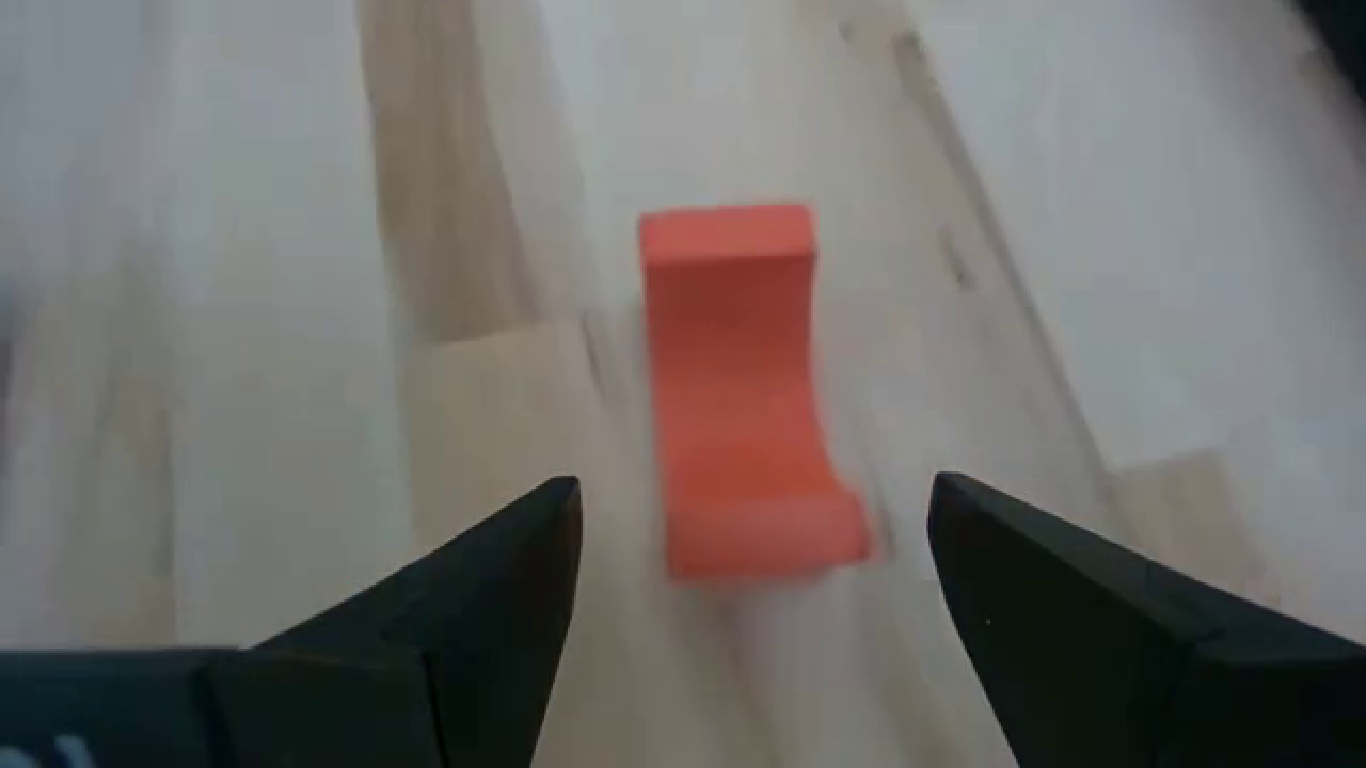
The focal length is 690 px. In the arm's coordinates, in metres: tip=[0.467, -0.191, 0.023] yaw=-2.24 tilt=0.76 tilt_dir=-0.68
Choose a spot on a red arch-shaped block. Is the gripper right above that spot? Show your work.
Red arch-shaped block: pixel (735, 385)
Spot straight below the gripper: (759, 504)
Offset right in the picture ≈ -0.003 m
Offset up in the picture ≈ 0.021 m
Picture right, in the arm's axes = (cos(yaw), sin(yaw)) = (cos(-2.24), sin(-2.24)) = (-0.620, -0.784)
Picture up, in the arm's axes = (-sin(yaw), cos(yaw)) = (0.784, -0.620)
Move = offset right × picture right + offset up × picture up = -0.003 × (-0.620, -0.784) + 0.021 × (0.784, -0.620) = (0.018, -0.011) m
Target = tip + move = (0.467, -0.191) + (0.018, -0.011) = (0.485, -0.202) m
Length of the move = √(0.018² + (-0.011)²) = 0.021 m
Lined up (within 0.02 m)? 0.021 ≥ 0.02, so no
